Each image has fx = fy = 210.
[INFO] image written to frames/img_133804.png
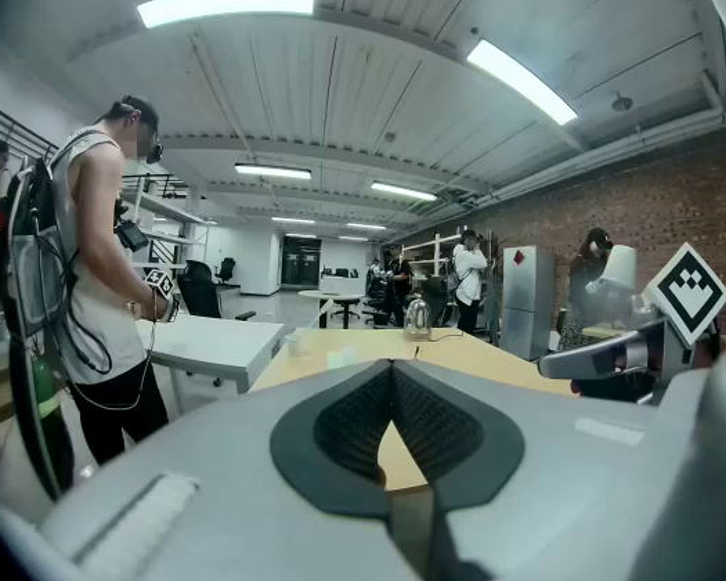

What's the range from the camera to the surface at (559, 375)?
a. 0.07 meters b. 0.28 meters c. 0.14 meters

c

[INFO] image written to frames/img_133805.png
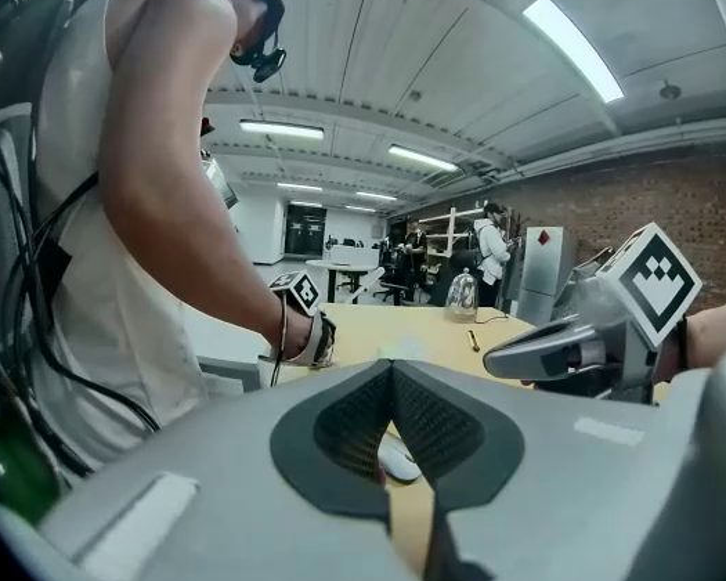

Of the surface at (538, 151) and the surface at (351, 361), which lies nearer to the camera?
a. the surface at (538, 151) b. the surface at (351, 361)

b

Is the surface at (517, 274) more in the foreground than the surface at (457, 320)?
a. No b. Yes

a

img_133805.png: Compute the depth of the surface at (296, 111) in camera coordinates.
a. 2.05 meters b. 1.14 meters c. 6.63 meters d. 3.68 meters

a

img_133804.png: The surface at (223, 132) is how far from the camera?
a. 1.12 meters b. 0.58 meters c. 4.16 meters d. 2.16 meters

d

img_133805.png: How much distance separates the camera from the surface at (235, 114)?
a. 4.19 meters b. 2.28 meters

b

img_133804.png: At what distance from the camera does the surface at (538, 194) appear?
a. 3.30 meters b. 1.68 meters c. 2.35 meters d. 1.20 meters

c

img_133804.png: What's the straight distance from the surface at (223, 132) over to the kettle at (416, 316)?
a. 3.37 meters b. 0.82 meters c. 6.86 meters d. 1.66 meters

a

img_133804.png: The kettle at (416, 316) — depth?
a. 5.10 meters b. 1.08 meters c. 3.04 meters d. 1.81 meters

b

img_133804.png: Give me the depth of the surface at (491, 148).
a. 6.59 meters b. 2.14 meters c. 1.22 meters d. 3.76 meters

b

